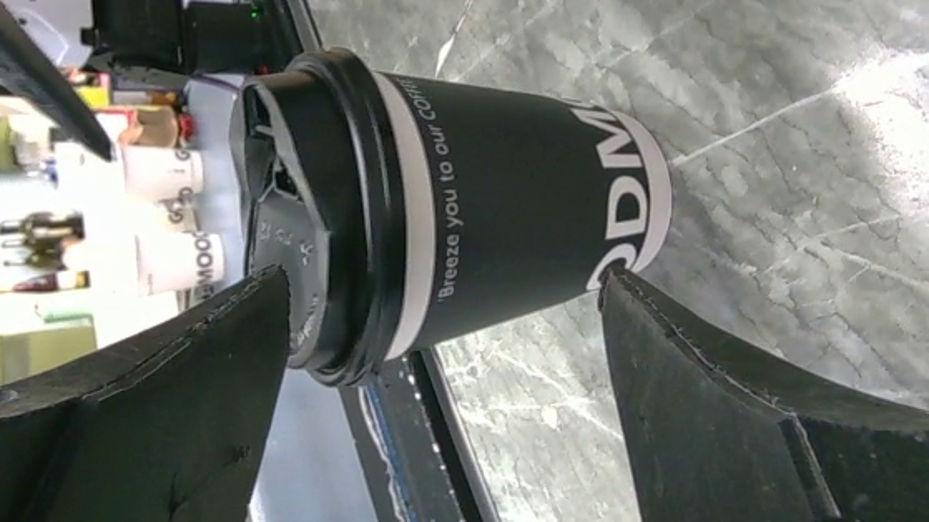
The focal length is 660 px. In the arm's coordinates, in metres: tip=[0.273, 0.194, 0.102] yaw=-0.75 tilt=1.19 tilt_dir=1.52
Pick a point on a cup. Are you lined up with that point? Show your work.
Cup: at (491, 221)
Spot straight below the gripper: (446, 282)
Offset right in the picture: about -0.007 m (measured in the arm's xy plane; from this camera angle, the point appears right of the landing spot)
Offset up in the picture: about 0.012 m
Picture right, in the arm's axes = (cos(yaw), sin(yaw)) = (cos(-0.75), sin(-0.75)) = (0.732, -0.682)
Picture up, in the arm's axes = (-sin(yaw), cos(yaw)) = (0.682, 0.732)
Move = offset right * picture right + offset up * picture up = -0.007 * (0.732, -0.682) + 0.012 * (0.682, 0.732) = (0.003, 0.014) m
Goal = tip + move = (0.273, 0.194) + (0.003, 0.014) = (0.276, 0.208) m
Distance to move = sqrt(0.003^2 + 0.014^2) = 0.014 m
Lined up (within 0.02 m)? 0.014 < 0.02, so yes
